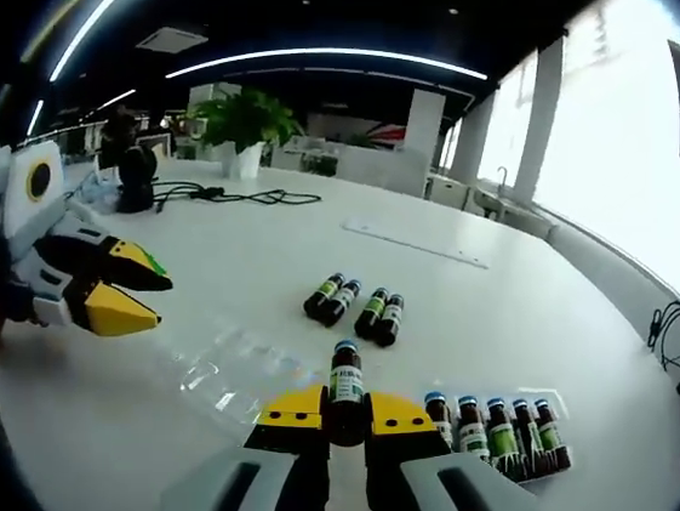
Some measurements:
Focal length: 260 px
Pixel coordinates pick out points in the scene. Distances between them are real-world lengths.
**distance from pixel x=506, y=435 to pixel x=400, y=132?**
About 235.7 inches

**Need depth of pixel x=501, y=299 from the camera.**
About 12.6 inches

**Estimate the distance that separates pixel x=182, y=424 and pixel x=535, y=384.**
About 11.8 inches

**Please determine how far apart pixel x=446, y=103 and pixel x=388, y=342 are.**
About 239.8 inches

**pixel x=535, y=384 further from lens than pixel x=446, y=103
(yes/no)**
No

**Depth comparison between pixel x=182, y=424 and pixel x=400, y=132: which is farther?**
Pixel x=400, y=132

